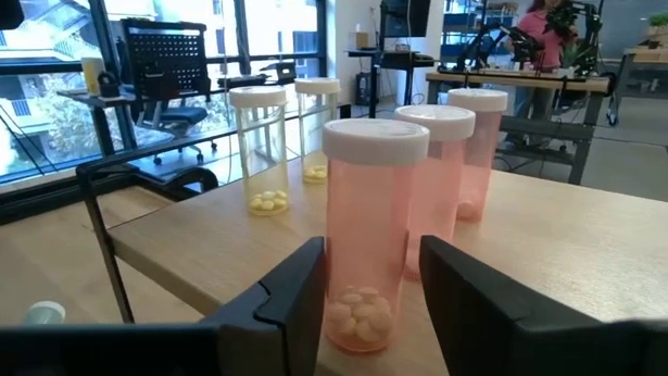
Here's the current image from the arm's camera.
The difference in camera distance, point (545, 276) minus the pink bottle at (368, 249), is 4.8 centimetres.
Measured from the camera, the closer of point (34, 64) and point (545, 232) is point (545, 232).
Point (482, 215) has a depth from the camera of 18.5 centimetres.
The camera sees point (366, 39) at a depth of 329.2 centimetres.
When point (145, 290) and point (374, 309) are compared by camera distance, the farther is point (145, 290).
The actual distance between point (545, 232) and the pink bottle at (368, 249) is close to 12.5 centimetres.
